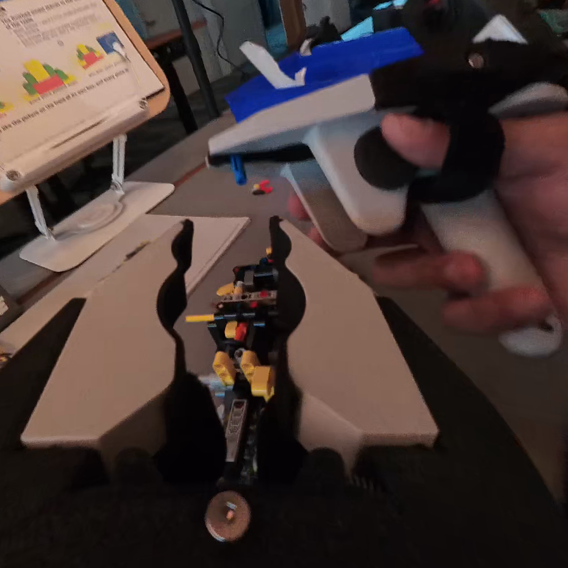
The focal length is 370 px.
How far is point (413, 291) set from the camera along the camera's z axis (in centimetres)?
29.6

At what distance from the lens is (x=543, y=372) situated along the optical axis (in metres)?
0.233

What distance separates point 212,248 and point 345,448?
0.354 meters

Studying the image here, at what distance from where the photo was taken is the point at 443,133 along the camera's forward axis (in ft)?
0.462

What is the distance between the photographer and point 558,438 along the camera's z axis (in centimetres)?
20.7

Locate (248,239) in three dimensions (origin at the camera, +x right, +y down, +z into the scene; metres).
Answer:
(-0.043, -0.052, 0.405)

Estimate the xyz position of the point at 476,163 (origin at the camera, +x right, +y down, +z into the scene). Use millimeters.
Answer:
(68, -45, 143)

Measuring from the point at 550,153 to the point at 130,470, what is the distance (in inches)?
6.69

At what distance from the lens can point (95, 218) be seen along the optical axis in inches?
21.07

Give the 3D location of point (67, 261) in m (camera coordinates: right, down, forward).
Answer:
(-0.293, -0.031, 0.464)

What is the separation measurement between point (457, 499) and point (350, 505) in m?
0.018

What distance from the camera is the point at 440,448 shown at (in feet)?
0.224

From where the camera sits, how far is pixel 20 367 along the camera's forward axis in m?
0.070

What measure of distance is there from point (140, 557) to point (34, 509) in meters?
0.019

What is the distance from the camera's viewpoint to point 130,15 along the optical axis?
3671mm

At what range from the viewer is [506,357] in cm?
24.3
